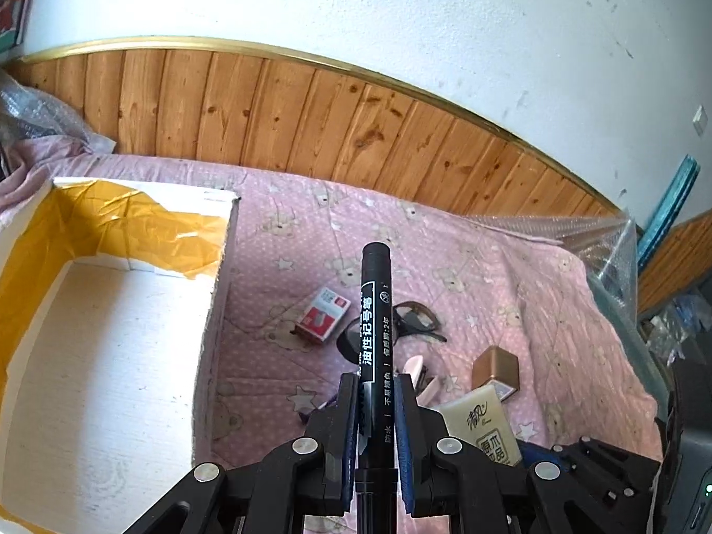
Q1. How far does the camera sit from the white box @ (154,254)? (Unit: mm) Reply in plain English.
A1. 291mm.

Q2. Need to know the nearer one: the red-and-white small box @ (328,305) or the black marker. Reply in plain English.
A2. The black marker sits closer.

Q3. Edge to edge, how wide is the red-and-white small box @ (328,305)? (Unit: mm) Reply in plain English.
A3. 37mm, roughly.

